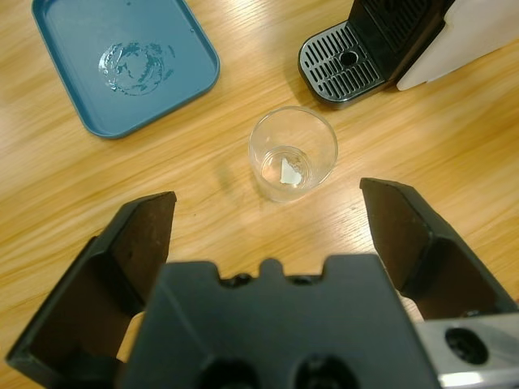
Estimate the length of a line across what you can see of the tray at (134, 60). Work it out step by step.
True size ≈ 17.0 cm
Opposite edges: (61, 76), (191, 14)
Size in pixels = √((191 − 61)² + (76 − 14)²) = 144 px
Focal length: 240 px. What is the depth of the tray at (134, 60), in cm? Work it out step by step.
Distance from the camera = focal length × true size / size in pixels = 240 × 17.0 / 144 = 28.3 cm
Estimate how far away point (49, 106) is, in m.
0.28
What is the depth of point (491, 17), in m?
0.19
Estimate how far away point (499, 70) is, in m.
0.29
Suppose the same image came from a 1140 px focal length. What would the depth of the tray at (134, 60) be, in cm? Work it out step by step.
Distance from the camera = focal length × true size / size in pixels = 1140 × 17.0 / 144 = 134.6 cm
